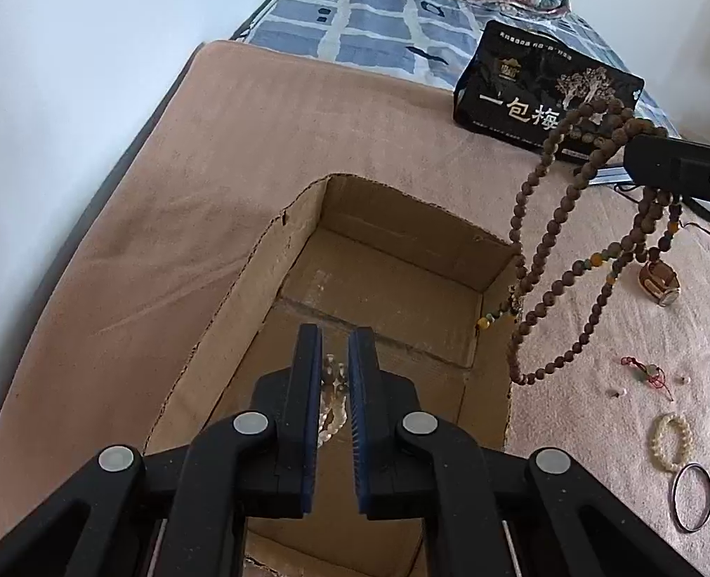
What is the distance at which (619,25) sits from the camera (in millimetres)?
1284

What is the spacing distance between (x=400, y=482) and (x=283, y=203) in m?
0.33

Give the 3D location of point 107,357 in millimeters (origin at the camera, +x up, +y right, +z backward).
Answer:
(-53, -169, -262)

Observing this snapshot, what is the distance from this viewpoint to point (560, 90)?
0.46 m

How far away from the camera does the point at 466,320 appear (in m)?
0.34

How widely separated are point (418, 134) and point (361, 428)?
0.46 metres

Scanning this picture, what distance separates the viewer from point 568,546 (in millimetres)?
53

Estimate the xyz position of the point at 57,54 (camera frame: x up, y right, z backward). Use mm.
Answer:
(163, -216, -225)

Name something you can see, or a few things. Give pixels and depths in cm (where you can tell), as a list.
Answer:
- wooden bead necklace (569, 280)
- cardboard box (387, 236): 35.0 cm
- dark bangle (692, 497)
- pink blanket (576, 418): 31.4 cm
- cream bead bracelet (669, 443)

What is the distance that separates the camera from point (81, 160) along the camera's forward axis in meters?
0.31

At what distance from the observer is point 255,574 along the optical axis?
21.5 centimetres

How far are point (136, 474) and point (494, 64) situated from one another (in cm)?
52.3

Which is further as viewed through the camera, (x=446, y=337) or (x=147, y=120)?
(x=147, y=120)

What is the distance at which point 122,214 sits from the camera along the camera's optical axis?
329 millimetres

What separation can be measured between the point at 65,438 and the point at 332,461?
174 mm

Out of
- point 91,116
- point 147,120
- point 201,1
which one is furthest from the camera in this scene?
point 201,1

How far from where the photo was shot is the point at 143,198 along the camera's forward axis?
0.34 metres

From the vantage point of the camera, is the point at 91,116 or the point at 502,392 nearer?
the point at 502,392
